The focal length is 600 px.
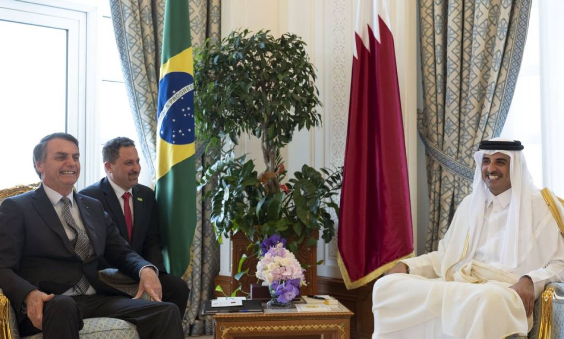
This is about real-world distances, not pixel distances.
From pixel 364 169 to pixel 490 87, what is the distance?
40.2 inches

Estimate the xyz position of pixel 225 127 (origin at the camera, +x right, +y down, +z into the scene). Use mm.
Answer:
(-394, -293, 4230)

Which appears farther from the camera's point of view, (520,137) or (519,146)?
(520,137)

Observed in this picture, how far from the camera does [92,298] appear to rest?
3.15 m

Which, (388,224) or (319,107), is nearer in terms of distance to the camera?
(388,224)

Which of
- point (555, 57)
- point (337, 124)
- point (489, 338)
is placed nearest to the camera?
point (489, 338)

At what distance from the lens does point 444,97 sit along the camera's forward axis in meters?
4.38

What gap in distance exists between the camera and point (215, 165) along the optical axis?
442cm

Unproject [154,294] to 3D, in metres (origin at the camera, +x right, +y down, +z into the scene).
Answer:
(-0.65, 0.64, 3.10)

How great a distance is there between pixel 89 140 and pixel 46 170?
157 centimetres

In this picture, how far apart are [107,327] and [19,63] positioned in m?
2.46

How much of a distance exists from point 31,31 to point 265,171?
2025mm

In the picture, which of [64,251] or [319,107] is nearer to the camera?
[64,251]

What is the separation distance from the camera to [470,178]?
416cm

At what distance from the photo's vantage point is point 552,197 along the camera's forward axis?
10.7 feet

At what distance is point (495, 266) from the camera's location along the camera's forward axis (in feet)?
10.8

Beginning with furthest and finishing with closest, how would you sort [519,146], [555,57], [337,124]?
1. [337,124]
2. [555,57]
3. [519,146]

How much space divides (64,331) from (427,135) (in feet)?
9.51

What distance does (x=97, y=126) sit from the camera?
186 inches

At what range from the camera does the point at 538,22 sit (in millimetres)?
4141

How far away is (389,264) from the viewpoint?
4.11 m

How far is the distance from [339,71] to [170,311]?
2.47 m

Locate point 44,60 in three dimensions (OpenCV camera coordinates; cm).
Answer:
(-179, -82, 454)
